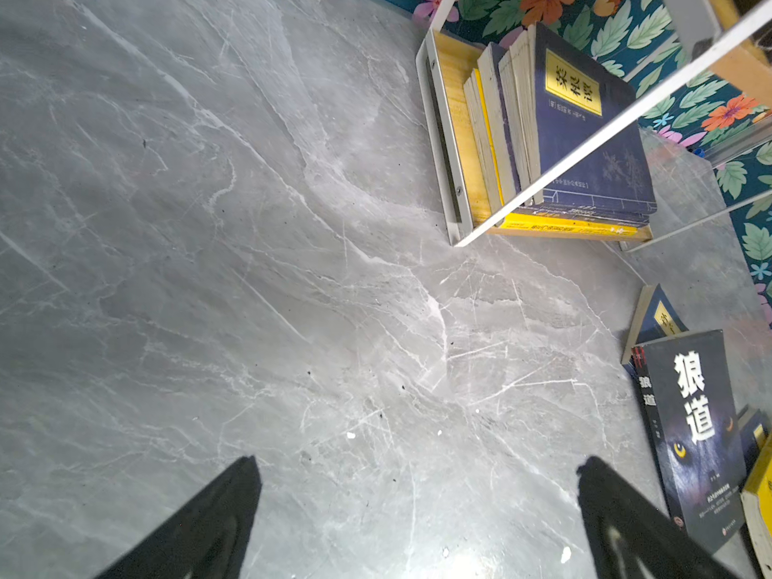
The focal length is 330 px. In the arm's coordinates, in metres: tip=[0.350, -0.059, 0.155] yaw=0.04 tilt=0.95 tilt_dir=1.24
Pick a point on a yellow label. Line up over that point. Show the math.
Yellow label: pixel (568, 85)
Going straight down, the gripper lands at: (319, 456)
Gap right in the image ≈ 0.163 m
Gap up in the image ≈ 0.277 m
Image right, in the arm's axes = (cos(yaw), sin(yaw)) = (cos(0.04), sin(0.04)) = (0.999, 0.040)
Image up, in the arm's axes = (-sin(yaw), cos(yaw)) = (-0.040, 0.999)
Move = gap right × image right + gap up × image up = 0.163 × (0.999, 0.040) + 0.277 × (-0.040, 0.999) = (0.152, 0.283) m
Target = tip + move = (0.350, -0.059) + (0.152, 0.283) = (0.502, 0.224) m
Distance to move = √(0.152² + 0.283²) = 0.321 m
Lined up already (within 0.02 m)? 0.321 ≥ 0.02, so no
